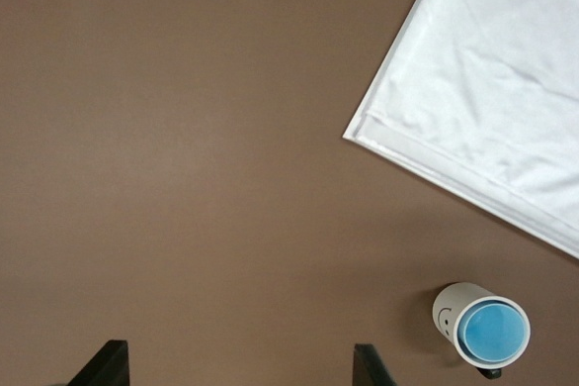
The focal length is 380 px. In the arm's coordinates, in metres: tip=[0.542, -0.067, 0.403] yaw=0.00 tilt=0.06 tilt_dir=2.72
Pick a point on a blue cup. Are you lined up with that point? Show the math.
Blue cup: at (492, 329)
Spot straight below the gripper: (273, 241)
Gap right in the image ≈ 0.278 m
Gap up in the image ≈ -0.105 m
Image right, in the arm's axes = (cos(yaw), sin(yaw)) = (cos(0.00), sin(0.00)) = (1.000, 0.000)
Image up, in the arm's axes = (-sin(yaw), cos(yaw)) = (0.000, 1.000)
Move = gap right × image right + gap up × image up = 0.278 × (1.000, 0.000) + (-0.105) × (0.000, 1.000) = (0.278, -0.105) m
New position = tip + move = (0.542, -0.067) + (0.278, -0.105) = (0.820, -0.172) m
Distance to move = √(0.278² + (-0.105)²) = 0.297 m
Lined up (within 0.02 m)? 0.297 ≥ 0.02, so no
